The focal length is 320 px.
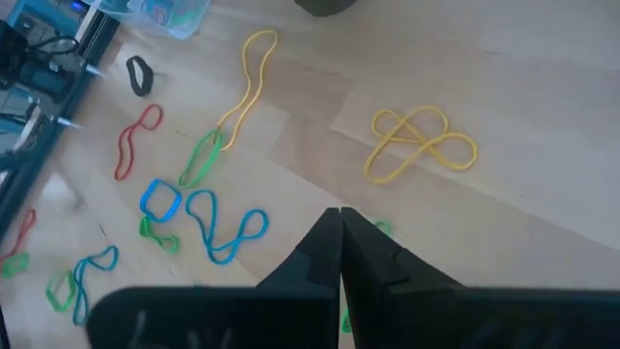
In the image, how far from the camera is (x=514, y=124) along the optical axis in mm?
197

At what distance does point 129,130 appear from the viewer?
44.8cm

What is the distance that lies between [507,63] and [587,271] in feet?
0.441

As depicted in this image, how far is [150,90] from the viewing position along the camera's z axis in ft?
1.469

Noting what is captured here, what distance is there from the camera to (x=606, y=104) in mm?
176

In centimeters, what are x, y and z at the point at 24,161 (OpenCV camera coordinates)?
(-51.2, -2.1, 56.4)

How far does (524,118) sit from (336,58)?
0.524 feet

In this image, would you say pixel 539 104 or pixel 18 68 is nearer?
pixel 539 104

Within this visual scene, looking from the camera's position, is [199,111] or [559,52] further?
[199,111]

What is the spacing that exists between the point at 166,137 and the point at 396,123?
0.290m

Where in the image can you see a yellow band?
(420, 145)

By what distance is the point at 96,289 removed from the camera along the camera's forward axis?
380 mm

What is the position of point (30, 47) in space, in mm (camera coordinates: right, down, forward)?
(-463, -208, 521)

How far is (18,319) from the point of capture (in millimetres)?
458

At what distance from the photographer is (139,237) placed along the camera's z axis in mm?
363

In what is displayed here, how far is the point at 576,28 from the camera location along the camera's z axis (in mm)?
194

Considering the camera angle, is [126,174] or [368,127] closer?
[368,127]

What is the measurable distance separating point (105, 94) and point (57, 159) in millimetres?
151
